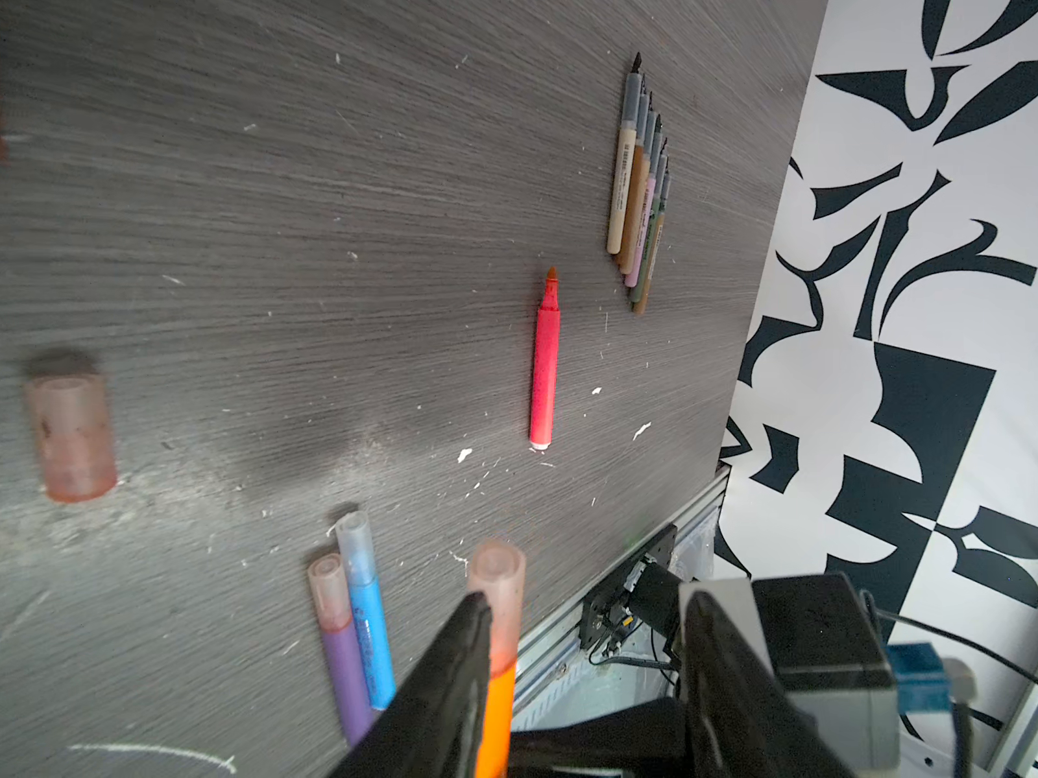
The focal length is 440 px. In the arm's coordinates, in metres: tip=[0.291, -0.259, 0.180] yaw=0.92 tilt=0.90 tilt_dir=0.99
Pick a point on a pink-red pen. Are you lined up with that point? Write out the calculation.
Pink-red pen: at (544, 378)
Going straight down, the gripper lands at: (494, 556)
Error right in the image ≈ 0.145 m
Error up in the image ≈ -0.037 m, after correcting for the viewing angle (in raw pixels, the point is above the landing spot)
Image right, in the arm's axes = (cos(yaw), sin(yaw)) = (cos(0.92), sin(0.92)) = (0.606, 0.796)
Image up, in the arm's axes = (-sin(yaw), cos(yaw)) = (-0.796, 0.606)
Move = error right × image right + error up × image up = 0.145 × (0.606, 0.796) + (-0.037) × (-0.796, 0.606) = (0.117, 0.093) m
New position = tip + move = (0.291, -0.259) + (0.117, 0.093) = (0.408, -0.166) m
Distance to move = √(0.117² + 0.093²) = 0.149 m
Lined up (within 0.02 m)? 0.149 ≥ 0.02, so no
